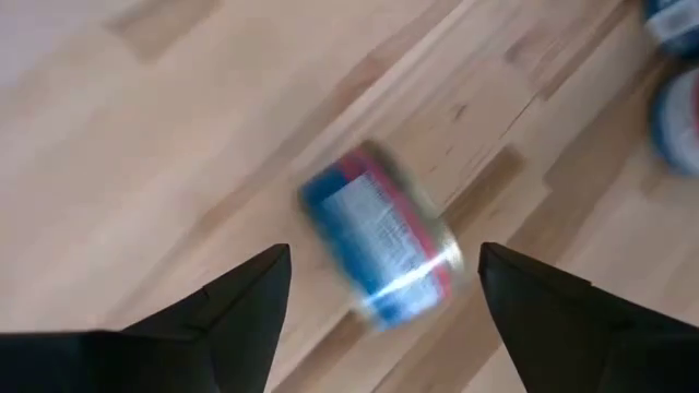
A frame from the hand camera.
Operator: left/right distance from the fingertips to the blue-and-red labelled tin at (675,104)
Robot: 0.197m right or so.
Operator: How far ahead of the fingertips is the blue-and-red labelled tin at (675,104), measured along the gripper's pointing direction?
Robot: Roughly 0.140m ahead of the tips.
Operator: Figure out if the end effector must move up or down in its own image frame to point at the blue-and-red labelled tin at (675,104).
Robot: Nudge it up.
